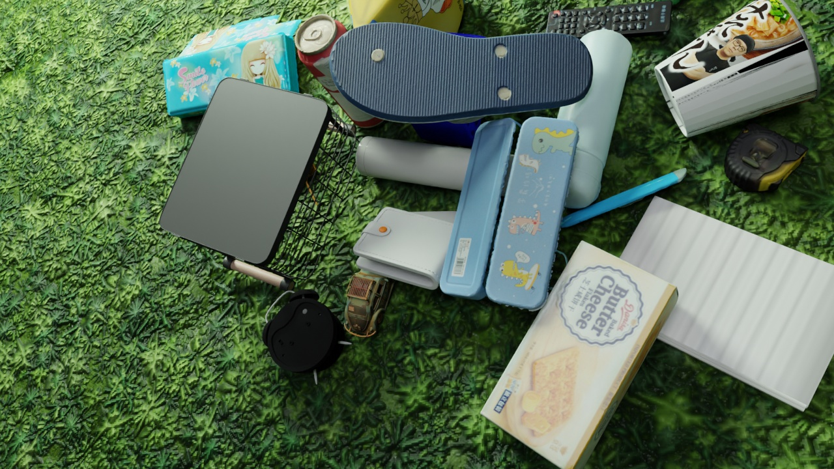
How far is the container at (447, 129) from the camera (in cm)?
76.2
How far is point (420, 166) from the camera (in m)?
0.72
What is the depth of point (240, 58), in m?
0.91
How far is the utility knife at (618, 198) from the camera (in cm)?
67.3
